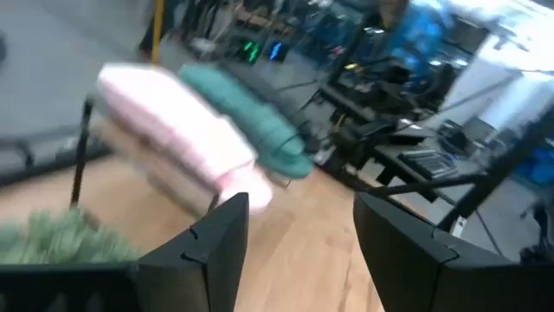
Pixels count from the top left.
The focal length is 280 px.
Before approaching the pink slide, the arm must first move 15.3 centimeters to the left and 0.4 centimeters up.
